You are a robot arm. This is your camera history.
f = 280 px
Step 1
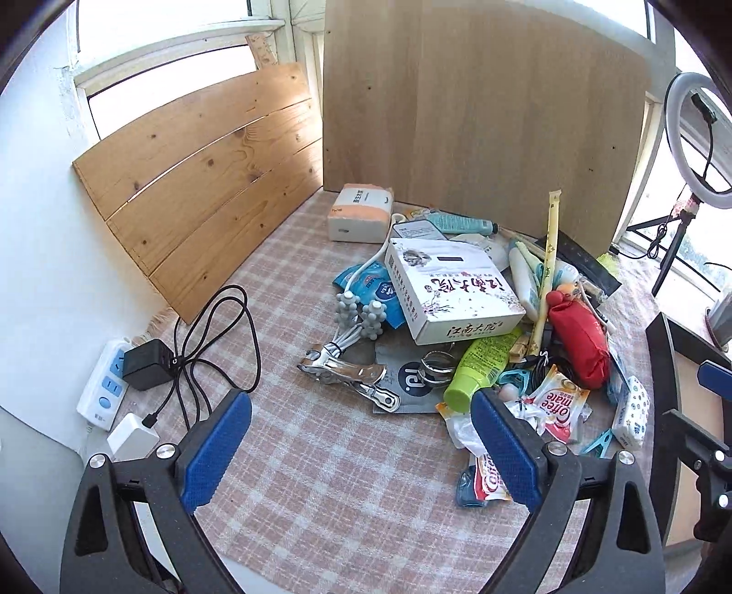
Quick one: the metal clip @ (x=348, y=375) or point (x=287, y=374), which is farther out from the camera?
point (x=287, y=374)
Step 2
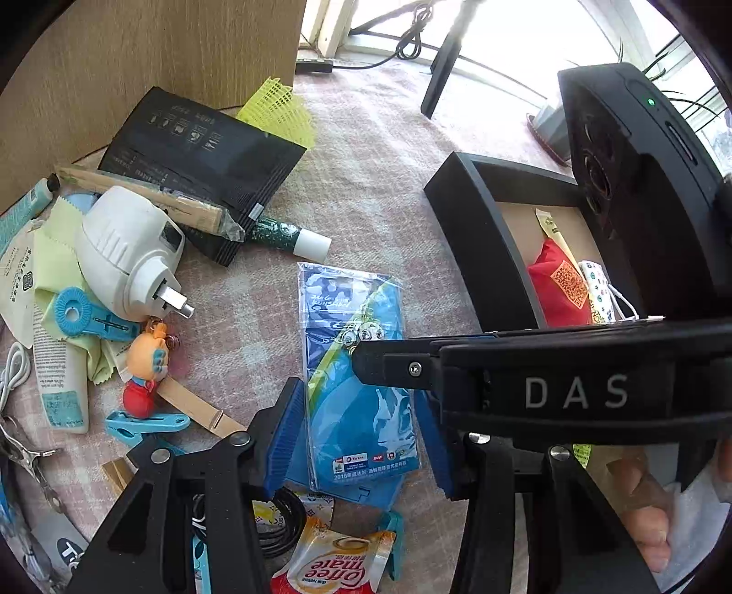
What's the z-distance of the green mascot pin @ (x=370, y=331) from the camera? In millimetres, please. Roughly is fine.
136
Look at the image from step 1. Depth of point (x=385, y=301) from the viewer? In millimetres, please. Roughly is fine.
292
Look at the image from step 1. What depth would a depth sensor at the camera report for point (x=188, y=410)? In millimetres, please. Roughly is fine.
248
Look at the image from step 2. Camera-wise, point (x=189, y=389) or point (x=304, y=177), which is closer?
point (x=189, y=389)
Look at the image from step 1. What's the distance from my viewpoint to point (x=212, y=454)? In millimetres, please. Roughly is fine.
70
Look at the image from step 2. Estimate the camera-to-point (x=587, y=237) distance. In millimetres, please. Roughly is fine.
291
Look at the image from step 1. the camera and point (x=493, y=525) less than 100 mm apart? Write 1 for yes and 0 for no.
0
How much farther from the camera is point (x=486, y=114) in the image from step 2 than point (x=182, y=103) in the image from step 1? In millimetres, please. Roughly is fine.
64
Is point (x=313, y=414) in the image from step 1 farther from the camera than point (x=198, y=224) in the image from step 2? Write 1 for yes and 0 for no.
1
